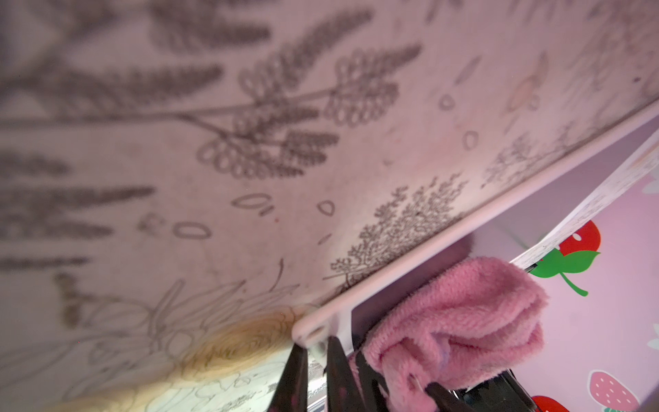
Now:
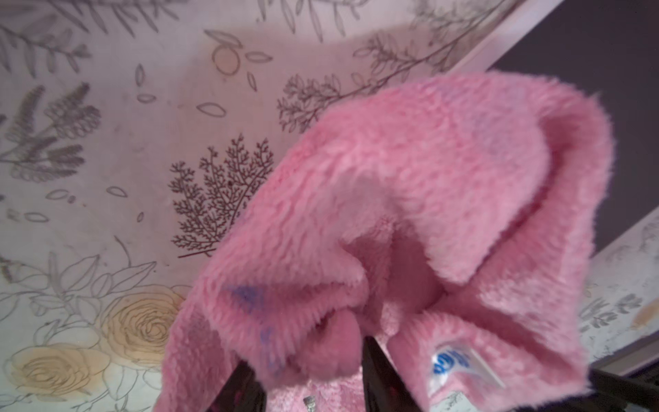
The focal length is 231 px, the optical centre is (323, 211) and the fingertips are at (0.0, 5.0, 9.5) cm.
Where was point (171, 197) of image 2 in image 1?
[367, 221]
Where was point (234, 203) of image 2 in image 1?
[403, 231]
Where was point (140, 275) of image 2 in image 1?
[274, 298]
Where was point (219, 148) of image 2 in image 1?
[439, 179]
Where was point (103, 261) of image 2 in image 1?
[245, 286]
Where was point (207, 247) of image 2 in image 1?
[352, 268]
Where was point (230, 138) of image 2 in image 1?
[453, 172]
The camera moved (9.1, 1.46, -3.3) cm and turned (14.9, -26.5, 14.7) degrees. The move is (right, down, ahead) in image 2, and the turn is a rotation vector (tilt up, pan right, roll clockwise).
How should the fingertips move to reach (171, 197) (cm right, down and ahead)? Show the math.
Same point in image 1: (367, 221)
Lens distortion: small
With the camera's turn undone = (367, 221) rotated by (-14.9, 26.5, -14.7) degrees = (515, 262)
Parallax in x = 515 - 171 = 344 px
Pixels from centre = 515 - 323 = 192 px
Depth = (focal length · move right - pixels from centre · move ahead) / parallax = (231 · 9.1 - 192 · (-3.3)) / 344 = (2102.1 - (-633.6)) / 344 = 2735.7 / 344 = 8.0 cm
Right of the camera = (x - centre x) · depth / focal length = (171 - 323) · 8.0 / 231 = -5.3 cm
Down from the camera = (y - centre y) · depth / focal length = (197 - 211) · 8.0 / 231 = -0.5 cm
From the fingertips = (right, down, depth) - fingertips = (-5.3, -0.5, 8.0) - (0.0, 5.0, 9.5) = (-5.3, -5.5, -1.5) cm
Would closing now pinch that exact spot? no
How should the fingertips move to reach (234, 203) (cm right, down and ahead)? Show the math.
Same point in image 1: (403, 231)
Lens distortion: small
With the camera's turn undone = (403, 231) rotated by (-14.9, 26.5, -14.7) degrees = (583, 266)
Parallax in x = 583 - 234 = 349 px
Pixels from centre = 583 - 323 = 260 px
Depth = (focal length · move right - pixels from centre · move ahead) / parallax = (231 · 9.1 - 260 · (-3.3)) / 349 = (2102.1 - (-858)) / 349 = 2960.1 / 349 = 8.5 cm
Right of the camera = (x - centre x) · depth / focal length = (234 - 323) · 8.5 / 231 = -3.3 cm
Down from the camera = (y - centre y) · depth / focal length = (203 - 211) · 8.5 / 231 = -0.3 cm
From the fingertips = (right, down, depth) - fingertips = (-3.3, -0.3, 8.5) - (0.0, 5.0, 9.5) = (-3.3, -5.3, -1.0) cm
Would closing now pinch that exact spot? no
